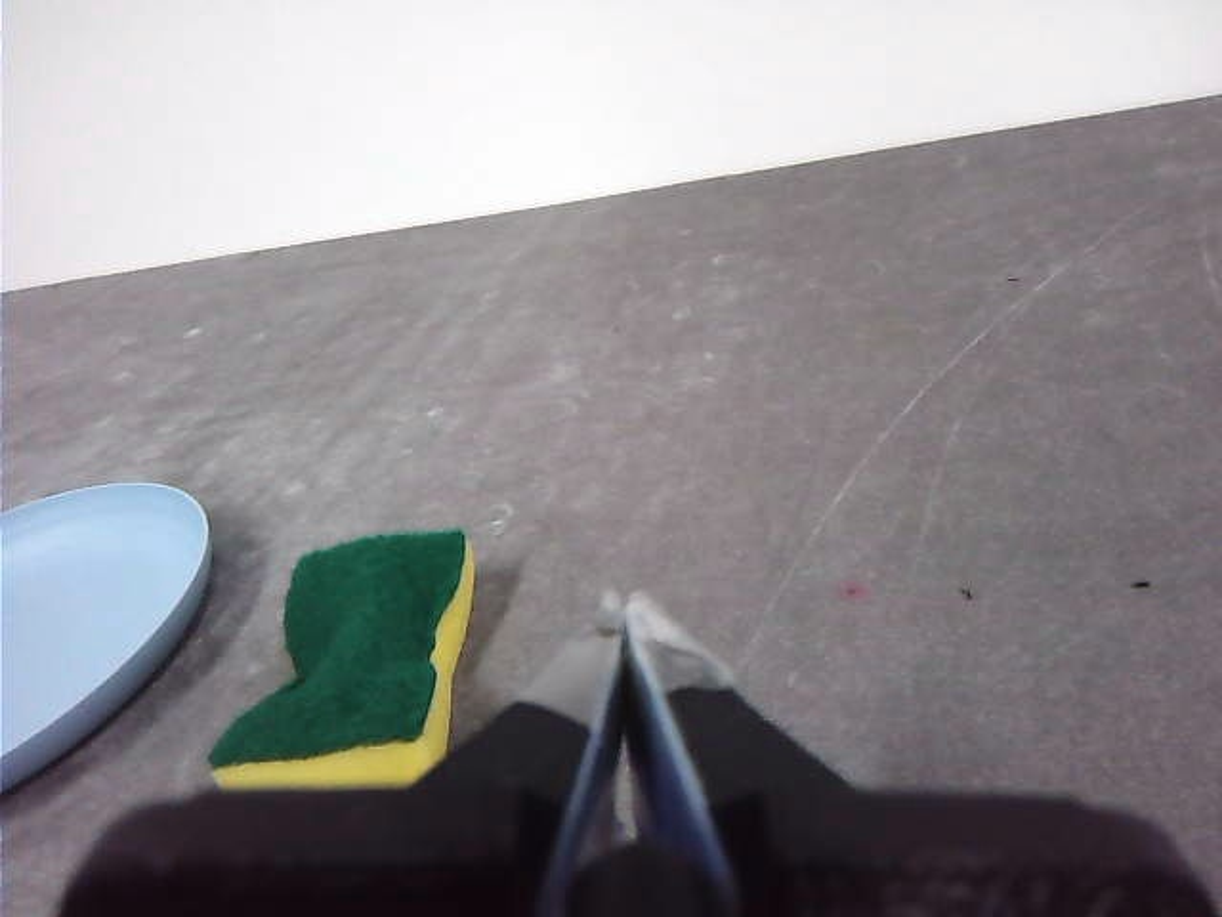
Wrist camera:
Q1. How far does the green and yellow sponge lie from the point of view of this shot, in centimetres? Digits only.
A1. 29.1

